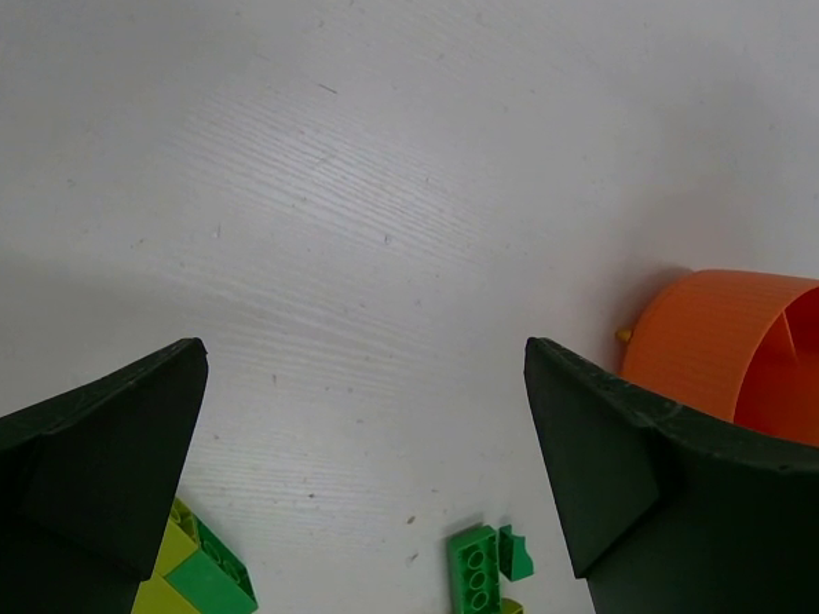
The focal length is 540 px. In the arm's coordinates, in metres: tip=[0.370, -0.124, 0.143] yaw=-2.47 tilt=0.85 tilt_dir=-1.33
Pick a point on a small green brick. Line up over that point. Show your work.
Small green brick: pixel (471, 551)
Where the gripper would land: (257, 292)
Gap right in the picture ≈ 0.128 m
Gap up in the picture ≈ -0.175 m
Picture right, in the arm's axes = (cos(yaw), sin(yaw)) = (cos(-2.47), sin(-2.47)) = (-0.783, -0.622)
Picture up, in the arm's axes = (-sin(yaw), cos(yaw)) = (0.622, -0.783)
Move = gap right × picture right + gap up × picture up = 0.128 × (-0.783, -0.622) + (-0.175) × (0.622, -0.783) = (-0.209, 0.057) m
Target = tip + move = (0.370, -0.124) + (-0.209, 0.057) = (0.161, -0.067) m
Length of the move = √((-0.209)² + 0.057²) = 0.217 m
Lined up before the move (within 0.02 m)? 0.217 ≥ 0.02, so no
